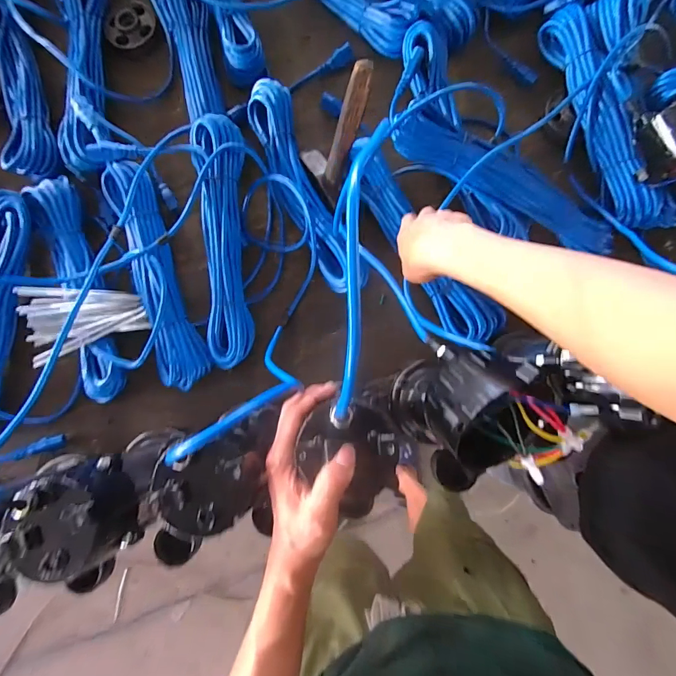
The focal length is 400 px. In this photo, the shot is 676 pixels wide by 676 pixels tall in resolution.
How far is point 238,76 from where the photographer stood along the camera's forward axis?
627 mm

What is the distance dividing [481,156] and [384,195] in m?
0.138

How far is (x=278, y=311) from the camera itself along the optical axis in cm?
58.6

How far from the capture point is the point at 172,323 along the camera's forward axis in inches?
21.59

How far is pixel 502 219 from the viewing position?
1.856ft

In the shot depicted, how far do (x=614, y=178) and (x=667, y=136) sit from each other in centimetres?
8.2

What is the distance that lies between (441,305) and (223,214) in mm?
332

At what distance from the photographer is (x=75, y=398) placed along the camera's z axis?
56.5 centimetres

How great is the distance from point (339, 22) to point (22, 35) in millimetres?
526

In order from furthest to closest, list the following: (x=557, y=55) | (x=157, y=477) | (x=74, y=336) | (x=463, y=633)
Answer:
1. (x=557, y=55)
2. (x=74, y=336)
3. (x=463, y=633)
4. (x=157, y=477)

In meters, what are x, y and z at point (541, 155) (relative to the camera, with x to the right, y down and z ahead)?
(0.320, -0.291, 0.623)

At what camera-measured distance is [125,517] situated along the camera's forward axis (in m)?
0.375

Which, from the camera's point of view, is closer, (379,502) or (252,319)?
(252,319)

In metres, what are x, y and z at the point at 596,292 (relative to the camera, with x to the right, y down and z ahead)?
(0.156, -0.029, 0.245)

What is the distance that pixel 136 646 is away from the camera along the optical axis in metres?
1.319

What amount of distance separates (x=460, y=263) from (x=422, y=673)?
1.300ft

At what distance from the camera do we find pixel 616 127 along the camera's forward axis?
55.6cm

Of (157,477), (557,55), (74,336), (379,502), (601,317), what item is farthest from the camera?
(379,502)

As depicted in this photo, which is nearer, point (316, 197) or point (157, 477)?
point (157, 477)

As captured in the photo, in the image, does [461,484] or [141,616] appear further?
[141,616]

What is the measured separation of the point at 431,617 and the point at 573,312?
1.323 ft

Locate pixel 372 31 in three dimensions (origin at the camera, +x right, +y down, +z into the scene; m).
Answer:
(0.054, -0.499, 0.617)

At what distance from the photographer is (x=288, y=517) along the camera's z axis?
1.087ft
